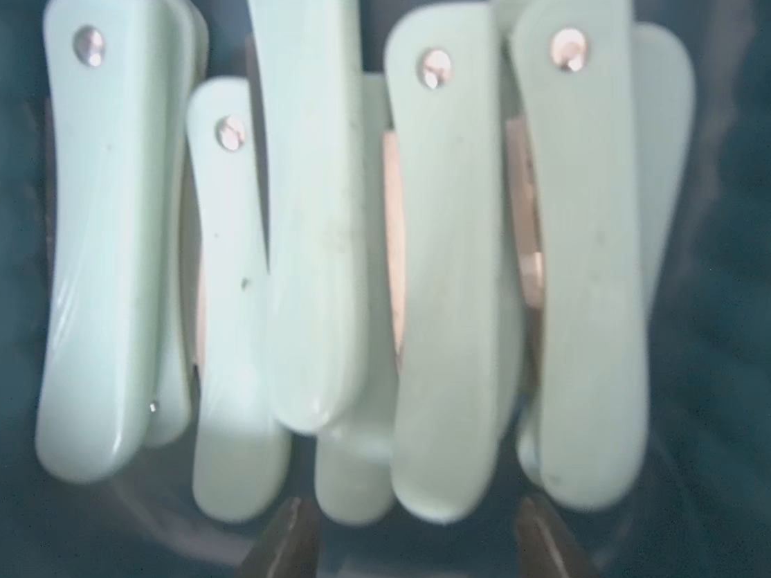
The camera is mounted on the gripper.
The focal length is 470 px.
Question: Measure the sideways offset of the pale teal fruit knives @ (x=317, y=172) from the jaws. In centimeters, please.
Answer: Left by 2.0 centimeters.

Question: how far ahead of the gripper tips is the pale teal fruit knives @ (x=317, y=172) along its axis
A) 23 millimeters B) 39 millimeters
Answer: A)

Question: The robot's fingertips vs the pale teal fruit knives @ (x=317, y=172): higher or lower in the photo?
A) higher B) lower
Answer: B)

